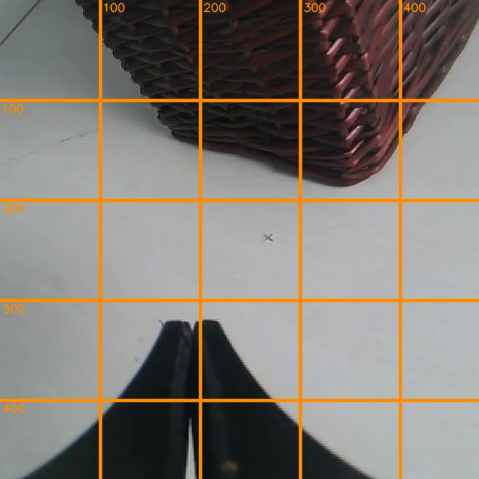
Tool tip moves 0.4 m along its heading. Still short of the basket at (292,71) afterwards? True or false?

false

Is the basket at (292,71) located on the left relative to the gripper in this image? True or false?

false

